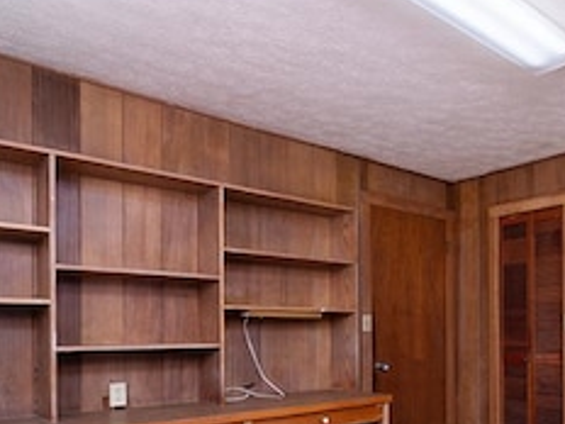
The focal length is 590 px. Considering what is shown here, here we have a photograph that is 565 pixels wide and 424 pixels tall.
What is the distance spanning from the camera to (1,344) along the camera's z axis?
3.18 m

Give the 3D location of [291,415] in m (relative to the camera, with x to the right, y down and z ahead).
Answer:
(0.05, 1.08, 3.09)

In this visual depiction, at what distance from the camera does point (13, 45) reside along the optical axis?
3.25m

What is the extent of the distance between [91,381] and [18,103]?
137 cm

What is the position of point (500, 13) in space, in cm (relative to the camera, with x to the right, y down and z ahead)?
(84, -75, 227)

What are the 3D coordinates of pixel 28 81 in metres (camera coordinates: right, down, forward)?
(-1.10, -0.55, 3.44)

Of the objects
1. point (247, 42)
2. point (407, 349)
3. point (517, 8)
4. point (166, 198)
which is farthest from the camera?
point (407, 349)

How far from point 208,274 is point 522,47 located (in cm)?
202

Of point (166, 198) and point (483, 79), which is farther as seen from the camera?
point (166, 198)

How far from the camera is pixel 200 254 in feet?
12.0

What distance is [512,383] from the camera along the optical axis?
4090 mm

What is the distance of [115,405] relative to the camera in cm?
331

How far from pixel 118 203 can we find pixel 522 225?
272cm

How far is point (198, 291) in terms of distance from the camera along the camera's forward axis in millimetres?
3649

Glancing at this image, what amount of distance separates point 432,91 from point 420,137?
0.75m

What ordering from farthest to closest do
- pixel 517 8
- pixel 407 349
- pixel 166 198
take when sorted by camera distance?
pixel 407 349, pixel 166 198, pixel 517 8

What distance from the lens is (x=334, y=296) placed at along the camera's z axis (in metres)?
4.13

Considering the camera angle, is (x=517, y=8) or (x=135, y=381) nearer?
(x=517, y=8)

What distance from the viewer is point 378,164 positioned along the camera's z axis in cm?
453

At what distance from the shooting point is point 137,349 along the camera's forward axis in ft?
10.6

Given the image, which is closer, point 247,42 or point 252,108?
point 247,42

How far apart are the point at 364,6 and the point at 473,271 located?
2735mm

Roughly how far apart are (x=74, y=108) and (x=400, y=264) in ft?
7.37
